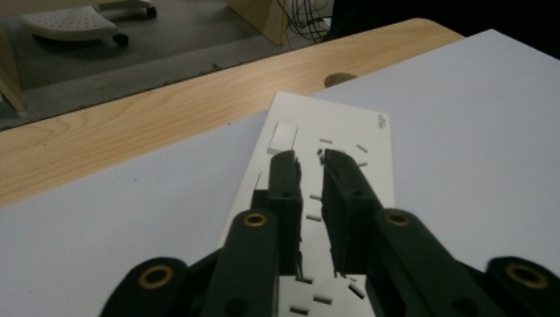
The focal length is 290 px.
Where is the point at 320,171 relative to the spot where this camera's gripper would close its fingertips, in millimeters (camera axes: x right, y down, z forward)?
(13, 0, 52)

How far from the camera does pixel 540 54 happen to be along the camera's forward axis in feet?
1.149

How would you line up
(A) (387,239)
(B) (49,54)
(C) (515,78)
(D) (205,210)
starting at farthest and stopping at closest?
1. (B) (49,54)
2. (C) (515,78)
3. (D) (205,210)
4. (A) (387,239)

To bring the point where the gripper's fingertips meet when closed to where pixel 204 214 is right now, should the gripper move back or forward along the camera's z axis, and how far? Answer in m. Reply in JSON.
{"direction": "forward", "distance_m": 0.055}

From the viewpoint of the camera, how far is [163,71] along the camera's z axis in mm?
1314

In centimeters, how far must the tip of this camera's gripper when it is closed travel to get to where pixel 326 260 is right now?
4.5

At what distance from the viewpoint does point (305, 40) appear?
5.197 feet

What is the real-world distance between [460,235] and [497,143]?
109 millimetres

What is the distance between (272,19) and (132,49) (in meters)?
0.722

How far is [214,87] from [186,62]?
1225 mm

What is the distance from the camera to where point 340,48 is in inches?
14.04

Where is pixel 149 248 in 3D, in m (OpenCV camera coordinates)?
(-0.070, 0.048, 0.153)

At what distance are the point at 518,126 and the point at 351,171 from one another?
0.250 m

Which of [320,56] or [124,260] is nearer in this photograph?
[124,260]

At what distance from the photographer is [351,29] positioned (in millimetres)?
1260

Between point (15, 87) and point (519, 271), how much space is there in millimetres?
1520

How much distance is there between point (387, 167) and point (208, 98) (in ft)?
0.583

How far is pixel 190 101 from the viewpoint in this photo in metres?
0.267

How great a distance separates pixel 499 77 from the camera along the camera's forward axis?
12.02 inches

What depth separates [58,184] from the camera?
0.198 meters

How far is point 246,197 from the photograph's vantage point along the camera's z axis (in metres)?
0.148

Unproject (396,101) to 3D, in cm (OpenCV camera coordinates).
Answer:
(10.6, -5.3, 26.0)

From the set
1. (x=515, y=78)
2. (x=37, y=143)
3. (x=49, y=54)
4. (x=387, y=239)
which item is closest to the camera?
(x=387, y=239)

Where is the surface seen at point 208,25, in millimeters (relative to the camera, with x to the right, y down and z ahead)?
(-416, -762, 1637)

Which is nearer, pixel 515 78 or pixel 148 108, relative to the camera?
pixel 148 108

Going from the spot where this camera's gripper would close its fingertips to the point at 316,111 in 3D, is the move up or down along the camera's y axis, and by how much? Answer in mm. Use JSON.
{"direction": "up", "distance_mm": 40}

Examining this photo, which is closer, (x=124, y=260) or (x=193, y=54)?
(x=124, y=260)
